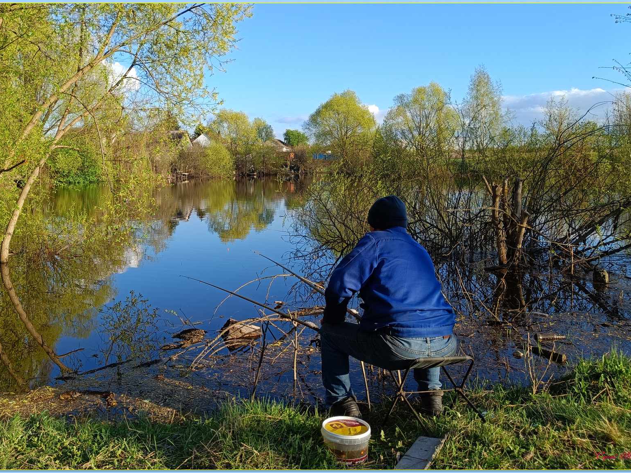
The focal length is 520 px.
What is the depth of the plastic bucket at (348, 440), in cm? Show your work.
Edge pixels: (321, 432), (370, 432)
Actual size ≈ 29.0 cm
Apparent size = 370 − 321 = 49 px
Depth = focal length × actual size ÷ apparent size = 520 × 29.0 ÷ 49 = 307.8 cm
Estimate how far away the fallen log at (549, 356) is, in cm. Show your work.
Edge pixels: (530, 349), (567, 361)
Actual size ≈ 39.7 cm
Apparent size = √((567 − 530)² + (361 − 349)²) = 39 px
Depth = focal length × actual size ÷ apparent size = 520 × 39.7 ÷ 39 = 529.3 cm
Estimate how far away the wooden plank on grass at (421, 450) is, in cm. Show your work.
Edge pixels: (394, 468), (448, 435)
Actual size ≈ 36.6 cm
Apparent size = √((448 − 394)² + (468 − 435)²) = 63 px
Depth = focal length × actual size ÷ apparent size = 520 × 36.6 ÷ 63 = 302.1 cm
